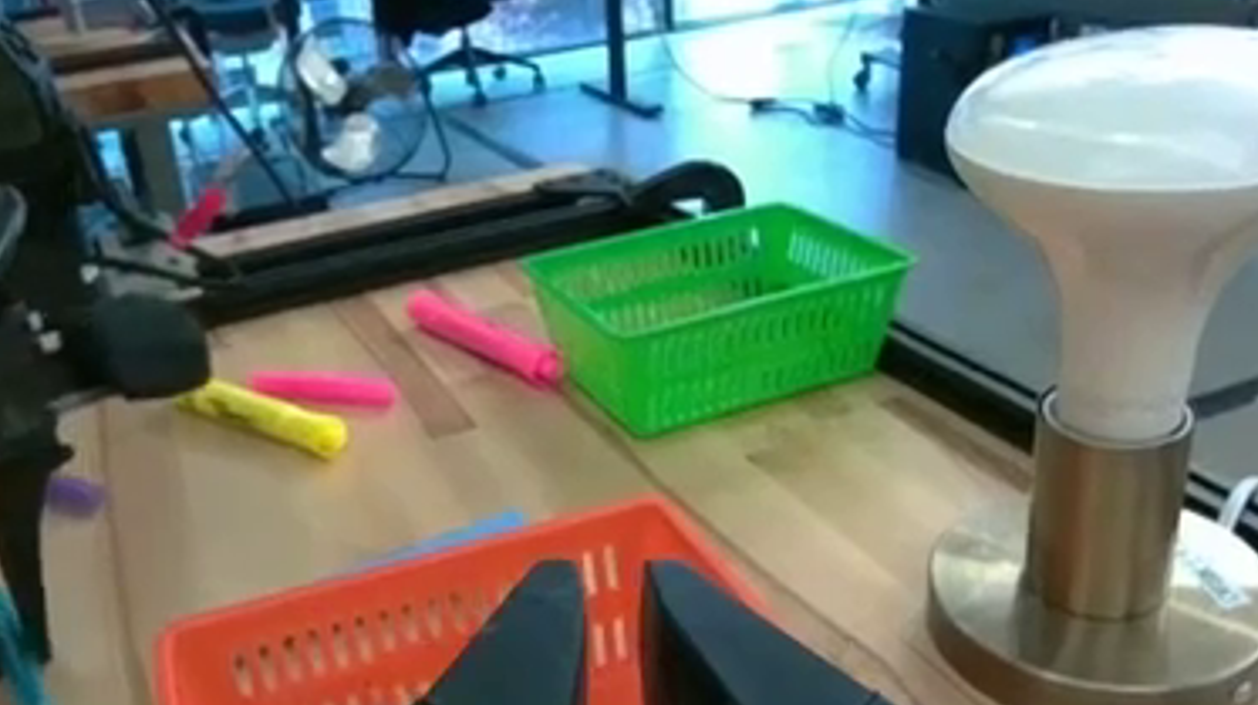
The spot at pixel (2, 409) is 0.11 meters above the work surface.
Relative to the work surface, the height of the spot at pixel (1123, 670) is 0.02 meters.
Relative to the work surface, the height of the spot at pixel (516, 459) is 0.00 meters.
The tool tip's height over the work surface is 0.17 meters.
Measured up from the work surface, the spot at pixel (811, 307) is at 0.04 meters.
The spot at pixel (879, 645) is 0.00 meters above the work surface.
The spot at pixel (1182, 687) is 0.02 meters above the work surface.
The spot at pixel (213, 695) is 0.04 meters above the work surface.
